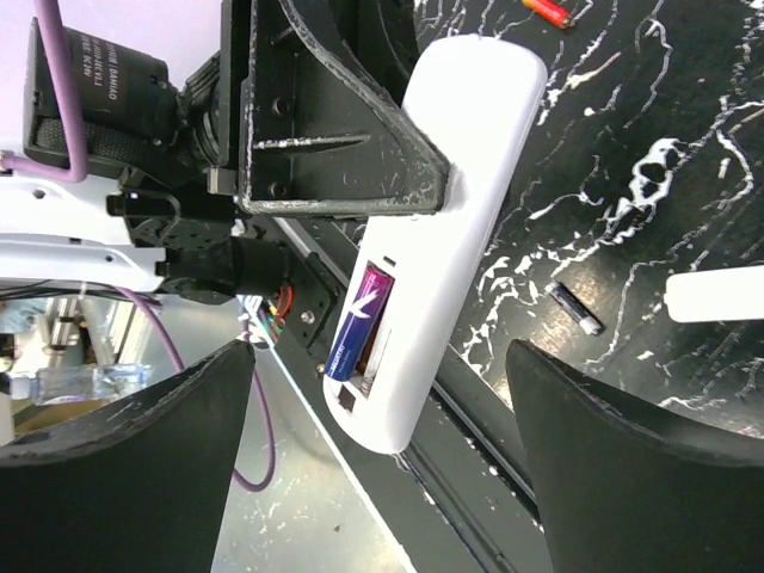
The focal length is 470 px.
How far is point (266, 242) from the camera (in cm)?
50.7
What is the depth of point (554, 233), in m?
0.324
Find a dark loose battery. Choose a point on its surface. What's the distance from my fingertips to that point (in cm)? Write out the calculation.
Where the fingertips would meet: pixel (381, 352), depth ~ 14.9 cm
Dark loose battery: pixel (575, 308), depth ~ 30.5 cm
Forward = object depth - fingertip depth = 30.5 - 14.9 = 15.6 cm
Right of the fingertips ~ 12.6 cm
Down from the fingertips ~ -0.8 cm
Total distance = sqrt(forward**2 + right**2 + down**2) = sqrt(15.6**2 + 12.6**2 + (-0.8)**2) = 20.1 cm
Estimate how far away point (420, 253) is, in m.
0.143
